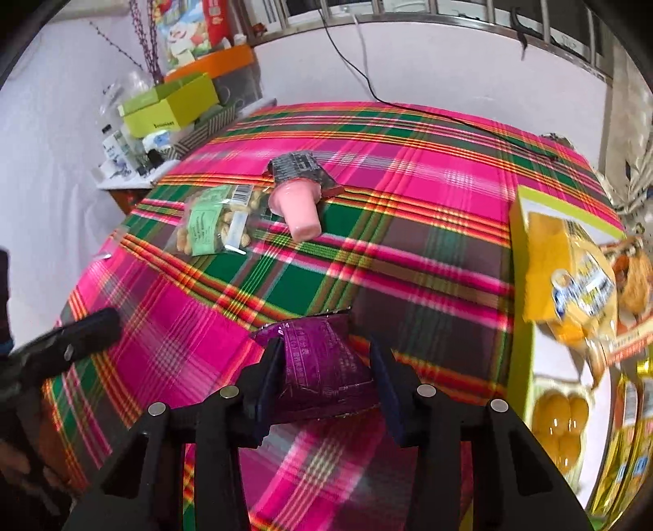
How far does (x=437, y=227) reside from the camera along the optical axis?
192 millimetres

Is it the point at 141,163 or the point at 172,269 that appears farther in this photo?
the point at 141,163

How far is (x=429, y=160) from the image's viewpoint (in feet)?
0.83

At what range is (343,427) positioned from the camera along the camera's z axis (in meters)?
0.12

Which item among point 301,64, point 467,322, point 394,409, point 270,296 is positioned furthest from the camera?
point 301,64

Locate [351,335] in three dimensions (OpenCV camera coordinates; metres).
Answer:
(0.016, 0.036, 0.153)

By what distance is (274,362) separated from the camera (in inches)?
3.87

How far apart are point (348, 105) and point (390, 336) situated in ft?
1.56

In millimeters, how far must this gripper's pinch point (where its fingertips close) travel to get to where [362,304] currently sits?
46

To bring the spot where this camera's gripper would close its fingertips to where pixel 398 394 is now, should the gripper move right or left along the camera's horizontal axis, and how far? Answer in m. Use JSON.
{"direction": "right", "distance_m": 0.024}

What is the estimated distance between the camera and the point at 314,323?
0.13 metres

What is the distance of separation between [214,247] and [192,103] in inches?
19.03

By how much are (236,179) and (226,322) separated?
0.700 feet

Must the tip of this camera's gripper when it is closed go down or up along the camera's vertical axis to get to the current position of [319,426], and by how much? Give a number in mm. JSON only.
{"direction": "down", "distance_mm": 47}

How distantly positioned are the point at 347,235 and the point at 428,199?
0.289 feet

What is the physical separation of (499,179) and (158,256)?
0.40m

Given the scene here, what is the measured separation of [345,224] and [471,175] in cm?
16.2

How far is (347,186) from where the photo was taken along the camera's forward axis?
0.799ft

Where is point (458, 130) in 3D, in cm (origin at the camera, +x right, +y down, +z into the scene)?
(20.6, -23.0, 30.2)

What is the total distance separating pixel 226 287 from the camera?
195 millimetres

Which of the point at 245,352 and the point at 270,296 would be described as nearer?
the point at 245,352

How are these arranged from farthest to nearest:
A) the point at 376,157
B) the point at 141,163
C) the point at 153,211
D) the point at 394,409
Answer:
the point at 141,163
the point at 153,211
the point at 376,157
the point at 394,409

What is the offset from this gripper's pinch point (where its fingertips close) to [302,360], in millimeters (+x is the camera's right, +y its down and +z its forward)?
(-12, 2, -17)

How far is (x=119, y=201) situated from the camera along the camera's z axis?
0.82 metres

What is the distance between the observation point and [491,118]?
1.405ft

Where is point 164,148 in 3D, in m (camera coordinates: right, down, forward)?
(-0.376, -0.302, 0.439)

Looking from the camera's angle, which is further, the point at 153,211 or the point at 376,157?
the point at 153,211
